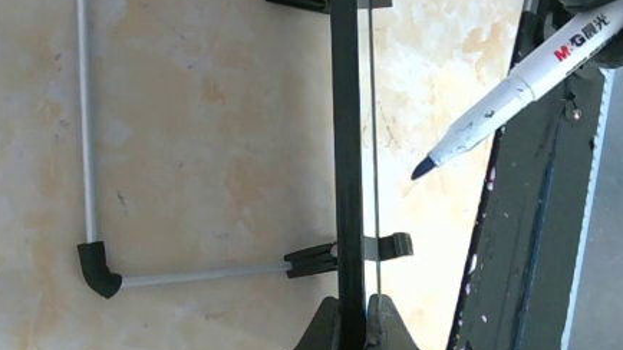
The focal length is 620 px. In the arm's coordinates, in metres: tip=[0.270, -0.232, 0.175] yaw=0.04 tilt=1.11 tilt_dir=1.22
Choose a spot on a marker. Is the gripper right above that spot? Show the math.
Marker: pixel (586, 33)
Spot straight below the gripper: (137, 303)
Offset right in the picture ≈ 0.039 m
Offset up in the picture ≈ 0.067 m
Picture right, in the arm's axes = (cos(yaw), sin(yaw)) = (cos(0.04), sin(0.04)) = (0.999, 0.040)
Picture up, in the arm's axes = (-sin(yaw), cos(yaw)) = (-0.040, 0.999)
Move = offset right × picture right + offset up × picture up = 0.039 × (0.999, 0.040) + 0.067 × (-0.040, 0.999) = (0.036, 0.068) m
Target = tip + move = (0.270, -0.232) + (0.036, 0.068) = (0.306, -0.164) m
Length of the move = √(0.036² + 0.068²) = 0.077 m
Lined up (within 0.02 m)? 0.077 ≥ 0.02, so no
